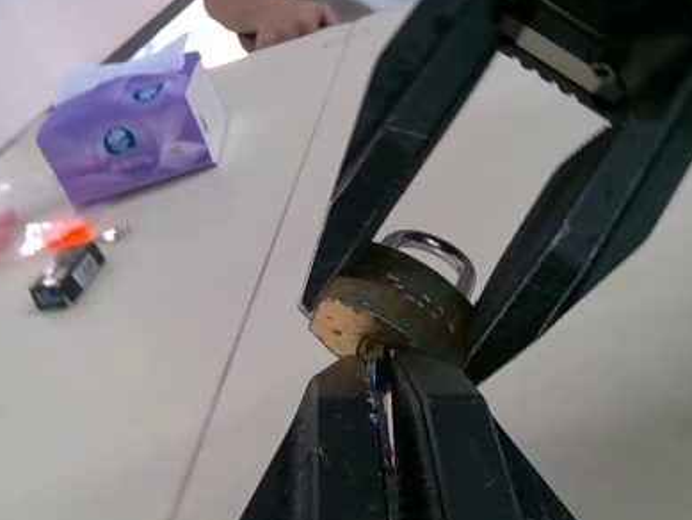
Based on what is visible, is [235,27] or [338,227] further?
[235,27]

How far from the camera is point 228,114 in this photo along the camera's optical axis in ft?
1.950

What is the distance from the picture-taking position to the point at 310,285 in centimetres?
10.9

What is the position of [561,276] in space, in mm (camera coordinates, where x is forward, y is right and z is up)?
(104, 31, -3)

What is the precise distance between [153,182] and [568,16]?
1.402 feet

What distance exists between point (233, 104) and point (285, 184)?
0.634 ft

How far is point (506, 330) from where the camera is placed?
10.5cm

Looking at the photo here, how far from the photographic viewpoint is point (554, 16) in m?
0.127

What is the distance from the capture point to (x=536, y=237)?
0.371 feet

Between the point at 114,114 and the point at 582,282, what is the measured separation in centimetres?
44.6

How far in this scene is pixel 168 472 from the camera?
0.273m

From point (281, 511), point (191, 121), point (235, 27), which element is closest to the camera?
point (281, 511)

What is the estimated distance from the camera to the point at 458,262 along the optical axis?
12.7cm

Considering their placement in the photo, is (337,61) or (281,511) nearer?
(281,511)

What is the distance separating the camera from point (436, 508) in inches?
2.46

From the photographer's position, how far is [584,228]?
106 mm

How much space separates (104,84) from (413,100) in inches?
17.82

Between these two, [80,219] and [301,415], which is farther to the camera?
[80,219]

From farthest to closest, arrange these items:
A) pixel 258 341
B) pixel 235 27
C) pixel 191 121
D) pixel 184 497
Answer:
pixel 235 27 → pixel 191 121 → pixel 258 341 → pixel 184 497

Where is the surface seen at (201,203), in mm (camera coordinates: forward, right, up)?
(468, -96, 36)

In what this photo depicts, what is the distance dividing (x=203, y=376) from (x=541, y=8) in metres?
0.235

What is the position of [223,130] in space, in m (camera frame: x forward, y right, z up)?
(0.549, -0.095, 0.099)

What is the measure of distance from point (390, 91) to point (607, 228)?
40 millimetres
